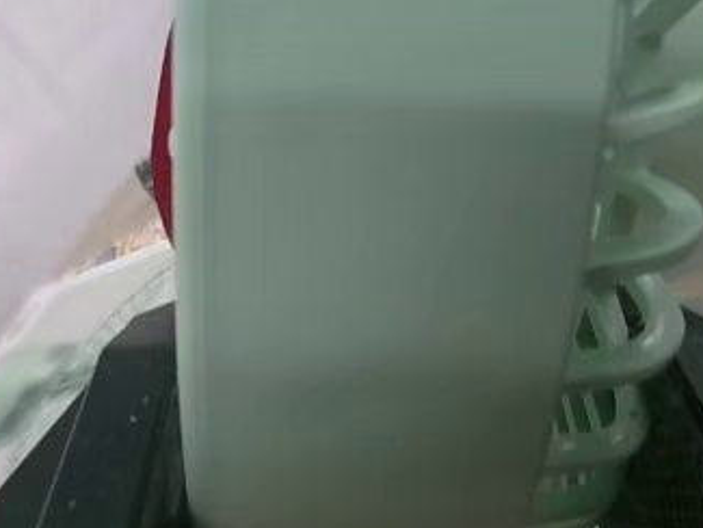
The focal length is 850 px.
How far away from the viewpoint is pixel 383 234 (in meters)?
0.058

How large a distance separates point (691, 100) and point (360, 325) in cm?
3.0

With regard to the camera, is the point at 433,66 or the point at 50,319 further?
the point at 50,319

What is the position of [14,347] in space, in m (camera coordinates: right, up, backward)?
(-0.141, -0.034, -0.353)

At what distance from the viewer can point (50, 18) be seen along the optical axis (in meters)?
0.858

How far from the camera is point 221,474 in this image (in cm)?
6.4

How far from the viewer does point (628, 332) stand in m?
0.069

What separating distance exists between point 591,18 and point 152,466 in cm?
4.4

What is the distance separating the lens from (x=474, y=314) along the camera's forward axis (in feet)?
0.195

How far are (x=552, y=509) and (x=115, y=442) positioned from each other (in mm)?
36

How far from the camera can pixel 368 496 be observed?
65mm

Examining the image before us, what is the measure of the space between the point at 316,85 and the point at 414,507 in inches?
1.31

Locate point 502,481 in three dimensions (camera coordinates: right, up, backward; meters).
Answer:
(0.012, -0.017, -0.066)

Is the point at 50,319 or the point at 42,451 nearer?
the point at 42,451

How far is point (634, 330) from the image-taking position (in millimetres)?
70

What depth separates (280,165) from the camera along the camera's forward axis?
2.26 inches

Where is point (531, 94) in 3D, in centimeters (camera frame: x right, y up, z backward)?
(1.2, 1.1, -5.7)

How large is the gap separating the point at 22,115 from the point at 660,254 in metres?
0.842

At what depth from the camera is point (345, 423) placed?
0.062 meters

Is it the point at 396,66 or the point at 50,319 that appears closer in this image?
the point at 396,66
